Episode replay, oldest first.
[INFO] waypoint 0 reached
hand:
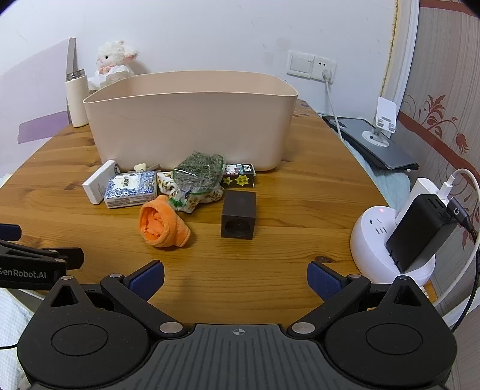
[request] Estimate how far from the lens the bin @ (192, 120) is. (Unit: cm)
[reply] Its depth is about 24.4 centimeters.
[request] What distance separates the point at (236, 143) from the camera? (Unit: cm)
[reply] Approximately 27.1 centimeters.
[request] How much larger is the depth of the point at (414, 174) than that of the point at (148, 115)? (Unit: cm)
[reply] It's 35.7 centimeters farther away.
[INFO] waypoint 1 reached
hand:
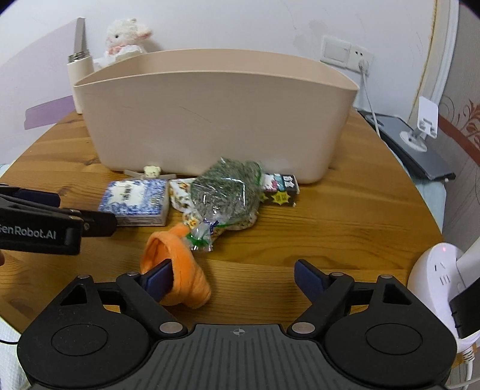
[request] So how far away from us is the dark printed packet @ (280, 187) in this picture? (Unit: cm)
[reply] Somewhere near 20.1 centimeters.
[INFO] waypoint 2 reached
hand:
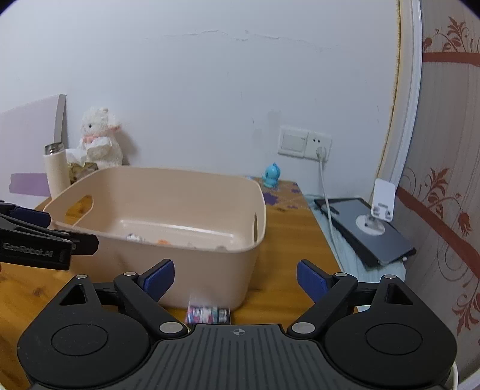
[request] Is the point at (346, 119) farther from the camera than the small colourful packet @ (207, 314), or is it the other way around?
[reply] That would be the point at (346, 119).
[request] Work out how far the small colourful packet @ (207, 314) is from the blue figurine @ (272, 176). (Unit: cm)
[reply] Roughly 47.0 centimeters in a straight line.
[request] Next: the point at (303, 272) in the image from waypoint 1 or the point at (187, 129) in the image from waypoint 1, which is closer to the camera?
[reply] The point at (303, 272) in the image from waypoint 1 sits closer.
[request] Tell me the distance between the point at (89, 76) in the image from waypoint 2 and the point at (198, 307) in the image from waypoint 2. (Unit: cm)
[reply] Looks like 79.1 centimeters.
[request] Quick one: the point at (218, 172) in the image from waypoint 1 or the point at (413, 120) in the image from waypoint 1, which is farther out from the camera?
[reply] The point at (413, 120) in the image from waypoint 1 is the more distant one.
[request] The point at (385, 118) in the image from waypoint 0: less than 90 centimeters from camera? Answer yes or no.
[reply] yes
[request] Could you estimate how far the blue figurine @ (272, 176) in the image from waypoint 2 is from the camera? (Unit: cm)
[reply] The depth is 63.4 centimeters.
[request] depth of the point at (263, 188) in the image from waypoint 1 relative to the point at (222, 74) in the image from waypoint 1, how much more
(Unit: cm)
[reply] by 5.5 centimeters
